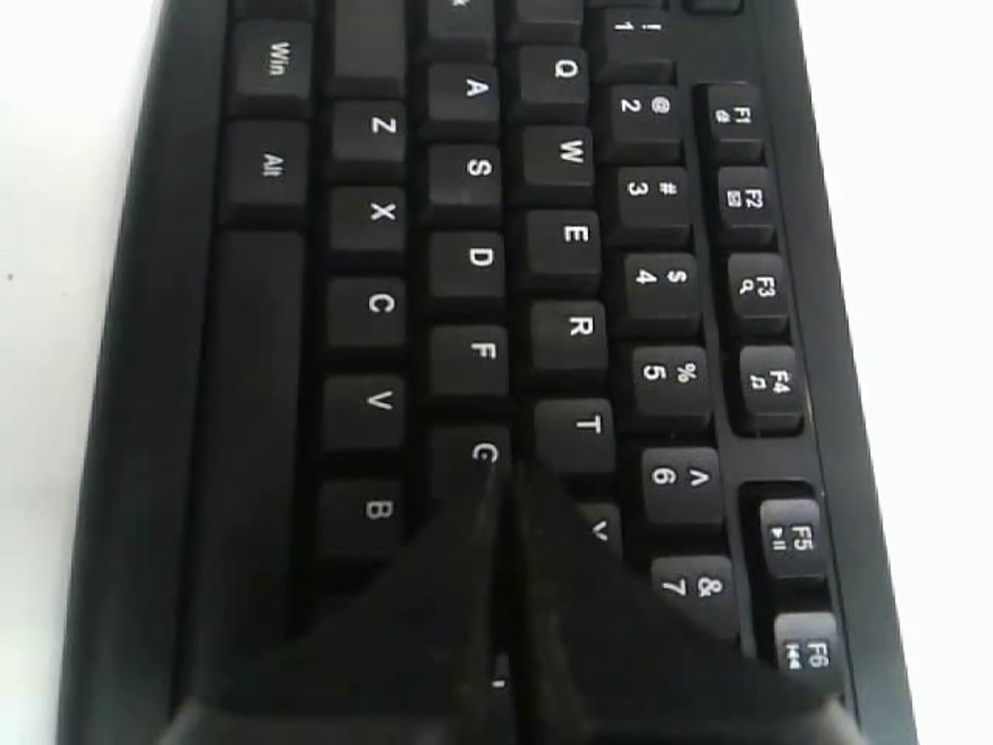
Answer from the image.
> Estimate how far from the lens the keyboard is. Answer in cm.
14.8
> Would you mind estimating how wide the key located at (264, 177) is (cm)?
1.7
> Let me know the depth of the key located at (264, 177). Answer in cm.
14.9
